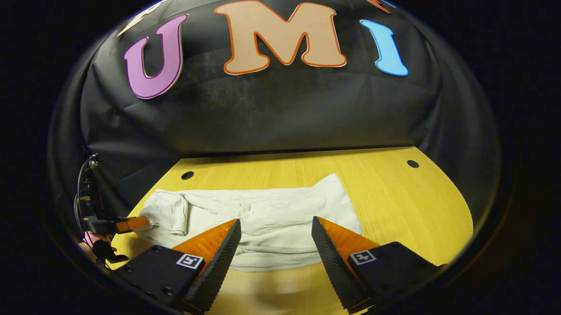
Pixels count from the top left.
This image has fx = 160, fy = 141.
Input: hey which is further back, the spot at pixel (262, 96) or the spot at pixel (297, 142)
Output: The spot at pixel (297, 142)
Input: hey which is further back, the spot at pixel (288, 160) or the spot at pixel (279, 179)
Output: The spot at pixel (288, 160)
Input: hey which is further back, the spot at pixel (363, 138) or the spot at pixel (371, 92)
Output: The spot at pixel (363, 138)
Input: Could you estimate how far the spot at pixel (208, 171) is from the camera? Answer in m.
Output: 0.593m
Input: Determine the distance from the spot at pixel (208, 171) to the spot at pixel (279, 179). Answer in m.
Output: 0.322m
